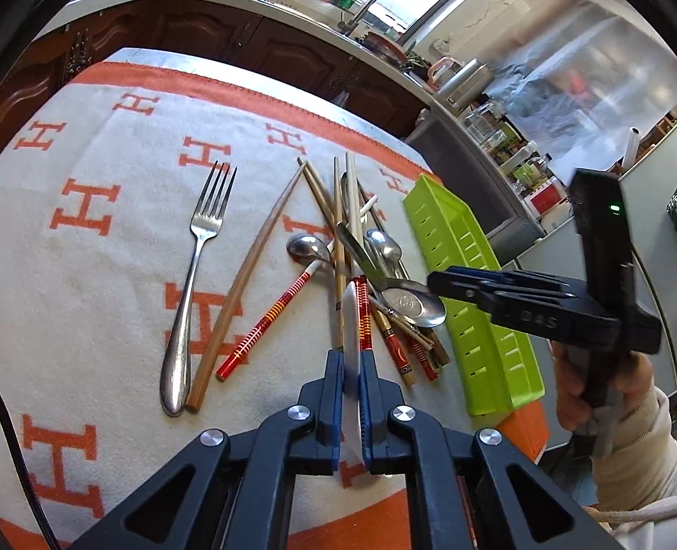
How much extra depth does the spot at (326, 144) have over the spot at (134, 427)? Report lengths in inches. Tell me briefly.

The spot at (326, 144) is farther by 10 in.

the depth at the spot at (401, 116)? Report lengths in inches. Tell me briefly.

The camera is 39 in from the spot at (401, 116).

Which is nearer in depth, the spot at (360, 488) or the spot at (275, 139)? Tell me briefly.

The spot at (360, 488) is the nearer one.

the spot at (139, 193) vs the spot at (441, 277), which is further away
Tell me briefly.

Probably the spot at (441, 277).

How far is the spot at (275, 139) away from the spot at (326, 144)? Report lengths in inches. Tell me briefly.

Just about 3 in.

what is distance between the spot at (134, 427) and the spot at (441, 277)
Report lengths in inches. Tell me briefly.

Roughly 8 in.

Can you measure the spot at (139, 193) to the spot at (401, 116)? Report lengths in inches. Tell me briefly.

They're about 43 in apart.

